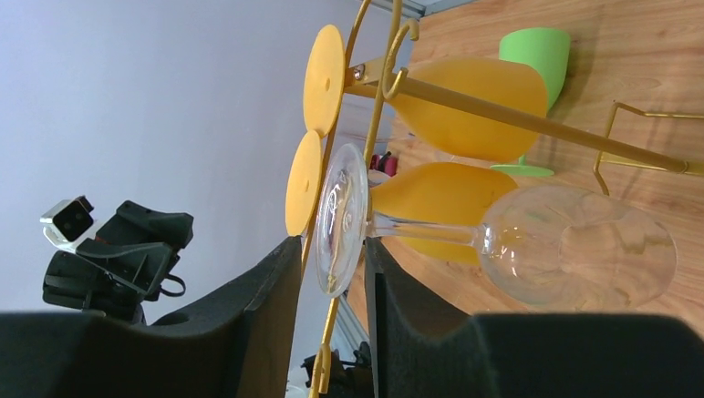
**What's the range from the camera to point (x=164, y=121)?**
Looks like 81 cm.

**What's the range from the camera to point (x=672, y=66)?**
Looks like 38 cm.

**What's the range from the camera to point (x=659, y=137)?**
Looks like 38 cm.

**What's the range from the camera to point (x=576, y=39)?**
Looks like 48 cm.

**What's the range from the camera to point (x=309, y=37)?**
Looks like 86 cm.

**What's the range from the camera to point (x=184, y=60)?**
Looks like 79 cm.

